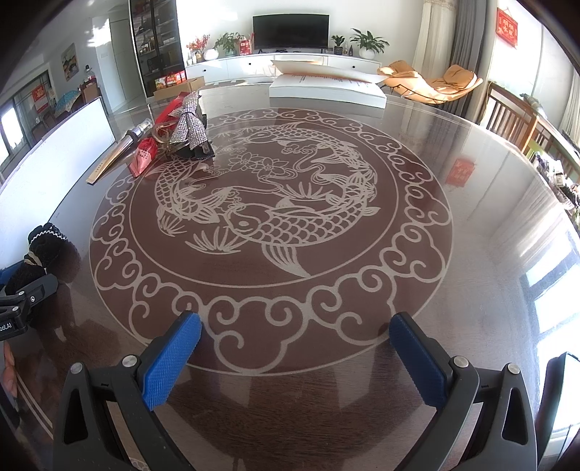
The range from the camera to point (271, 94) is 32.6 cm.
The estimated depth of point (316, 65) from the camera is 31.6 cm.
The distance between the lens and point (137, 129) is 24.7 cm.
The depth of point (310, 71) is 33.9 cm.
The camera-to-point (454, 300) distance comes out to 11.9 cm.
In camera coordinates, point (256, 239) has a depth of 14.8 cm.
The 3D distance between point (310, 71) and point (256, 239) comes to 40.0 cm.
